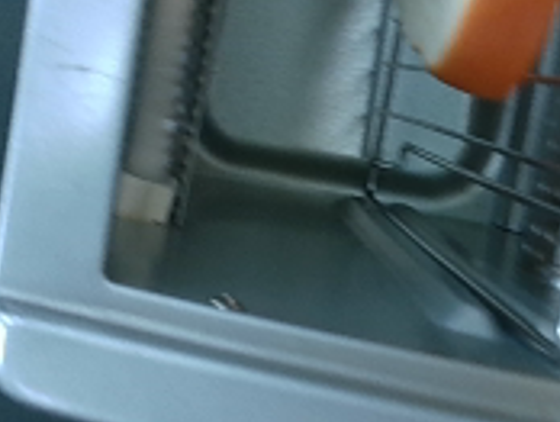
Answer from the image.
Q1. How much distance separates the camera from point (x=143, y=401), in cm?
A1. 18.8 cm.

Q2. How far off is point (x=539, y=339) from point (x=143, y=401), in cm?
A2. 8.4 cm.

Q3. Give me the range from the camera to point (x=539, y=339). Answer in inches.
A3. 8.2 in.

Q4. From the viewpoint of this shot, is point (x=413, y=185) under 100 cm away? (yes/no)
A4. Yes.

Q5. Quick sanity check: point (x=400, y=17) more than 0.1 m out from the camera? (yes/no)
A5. Yes.

